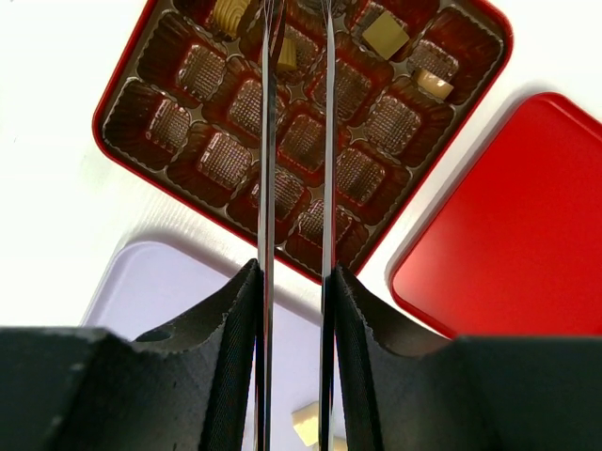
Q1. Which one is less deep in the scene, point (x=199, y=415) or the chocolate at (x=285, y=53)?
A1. Point (x=199, y=415), by the look of it.

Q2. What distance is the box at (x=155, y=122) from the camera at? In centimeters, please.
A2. I'd estimate 26 centimeters.

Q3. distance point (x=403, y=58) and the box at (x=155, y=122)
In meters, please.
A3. The distance is about 0.17 meters.

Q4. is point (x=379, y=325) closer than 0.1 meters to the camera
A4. Yes

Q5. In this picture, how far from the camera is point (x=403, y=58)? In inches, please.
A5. That's 9 inches.

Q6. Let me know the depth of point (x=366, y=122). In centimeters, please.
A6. Approximately 26 centimeters.

